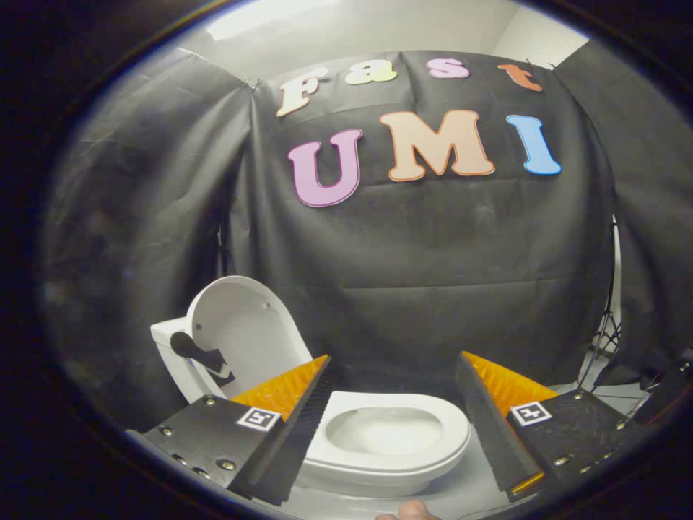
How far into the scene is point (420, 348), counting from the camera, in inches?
28.0 inches

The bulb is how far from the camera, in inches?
No bulb in view, so I can't say.

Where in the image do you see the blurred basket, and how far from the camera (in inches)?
I can't tell, because I don't see any blurred basket.

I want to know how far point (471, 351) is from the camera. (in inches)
25.2 inches

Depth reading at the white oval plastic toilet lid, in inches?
19.9 inches

